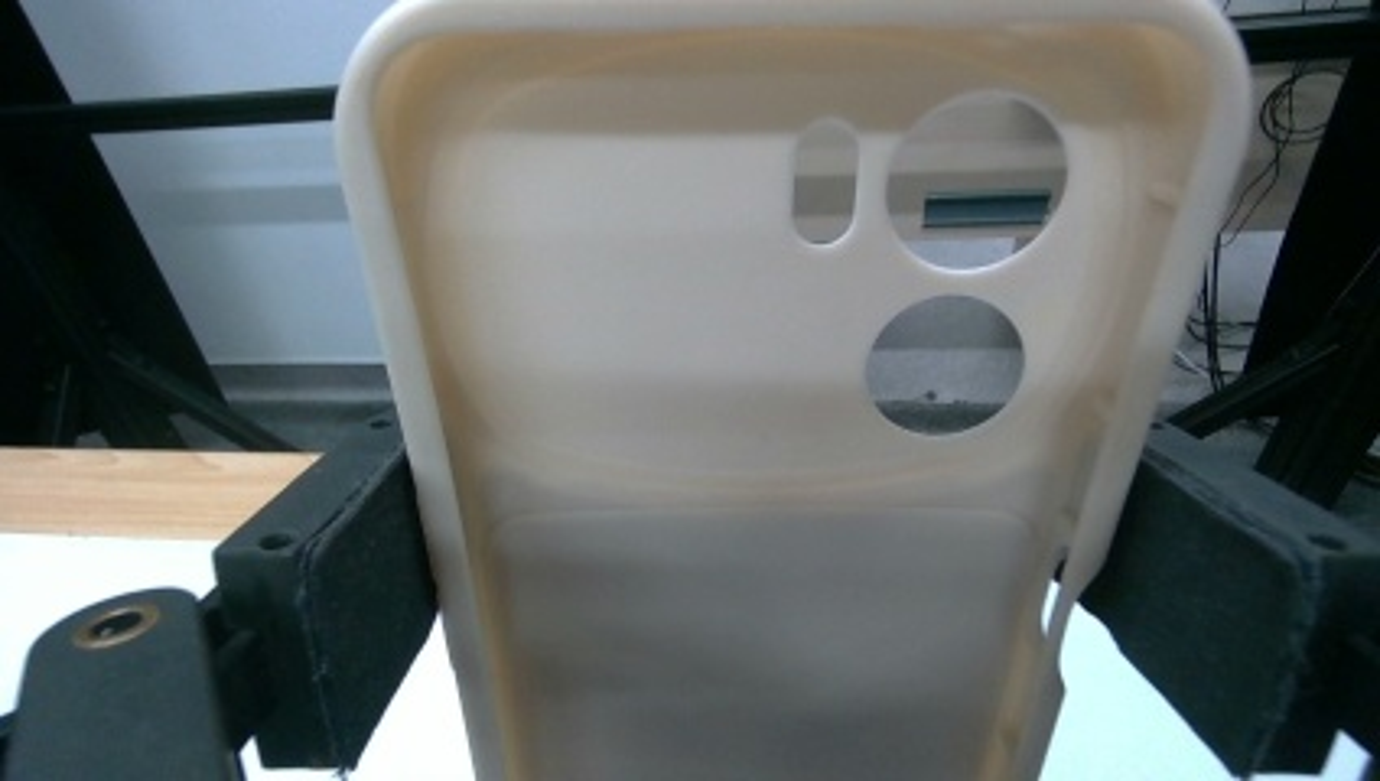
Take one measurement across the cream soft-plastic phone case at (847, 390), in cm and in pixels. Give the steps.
True size: about 7.6 cm
Edges: (395, 390), (1157, 390)
Apparent size = 1157 - 395 = 762 px
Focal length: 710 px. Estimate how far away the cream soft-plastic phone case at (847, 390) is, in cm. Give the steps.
Depth = focal length * true size / apparent size = 710 * 7.6 / 762 = 7.1 cm
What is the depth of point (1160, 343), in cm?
6.8
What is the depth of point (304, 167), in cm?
135.7
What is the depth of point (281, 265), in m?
1.491
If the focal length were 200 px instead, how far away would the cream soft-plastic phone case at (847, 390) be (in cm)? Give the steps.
Depth = focal length * true size / apparent size = 200 * 7.6 / 762 = 2.0 cm
